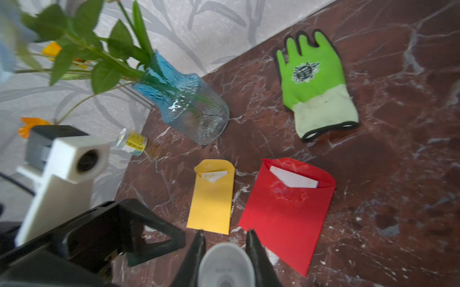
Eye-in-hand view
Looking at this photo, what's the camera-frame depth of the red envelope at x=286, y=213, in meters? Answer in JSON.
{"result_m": 0.229}
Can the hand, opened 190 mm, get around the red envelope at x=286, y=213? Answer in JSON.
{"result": true}
